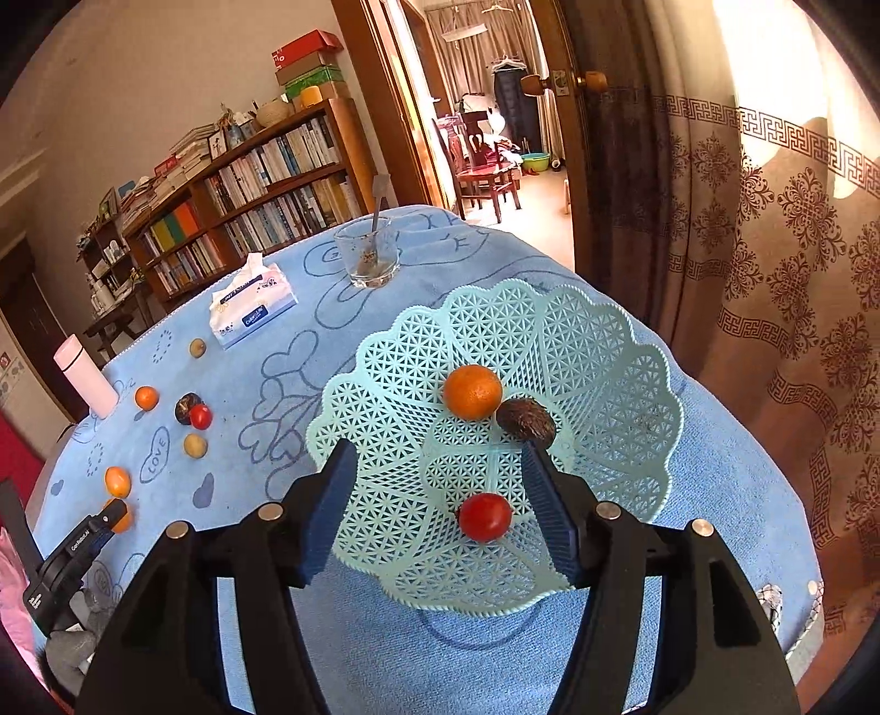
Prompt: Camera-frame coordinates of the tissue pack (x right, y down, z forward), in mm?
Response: (-238, -89, 403)

